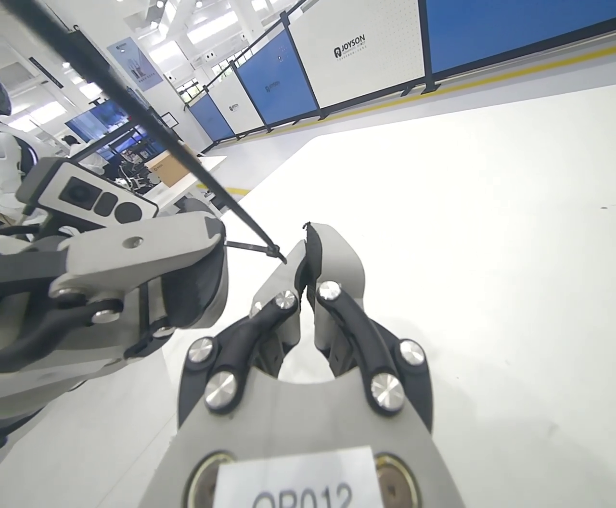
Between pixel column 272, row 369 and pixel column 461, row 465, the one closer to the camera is pixel column 272, row 369.
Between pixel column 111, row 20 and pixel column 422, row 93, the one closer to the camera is pixel column 422, row 93.
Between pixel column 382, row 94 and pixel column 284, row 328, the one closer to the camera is pixel column 284, row 328.
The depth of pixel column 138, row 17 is 12.5 ft.
